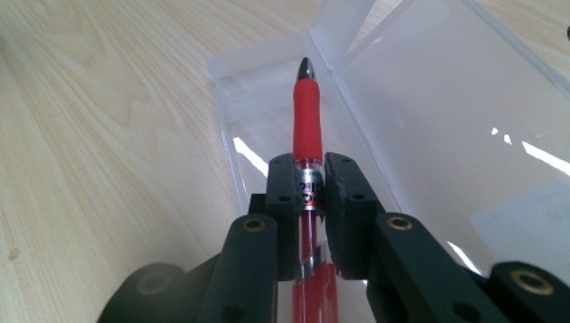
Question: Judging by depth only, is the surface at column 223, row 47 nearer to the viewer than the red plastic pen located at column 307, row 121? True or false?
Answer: False

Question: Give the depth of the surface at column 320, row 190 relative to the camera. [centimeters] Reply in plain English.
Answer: It's 10 cm away.

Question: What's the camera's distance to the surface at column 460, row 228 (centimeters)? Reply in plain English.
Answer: The camera is 15 cm from the surface at column 460, row 228.

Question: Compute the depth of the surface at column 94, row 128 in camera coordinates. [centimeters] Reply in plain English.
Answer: About 20 cm from the camera.

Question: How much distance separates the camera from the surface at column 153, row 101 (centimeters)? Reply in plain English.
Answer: The camera is 21 cm from the surface at column 153, row 101.

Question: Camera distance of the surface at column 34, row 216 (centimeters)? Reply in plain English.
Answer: Depth: 17 cm.

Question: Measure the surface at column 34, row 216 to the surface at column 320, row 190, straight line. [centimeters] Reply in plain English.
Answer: Just about 18 cm.

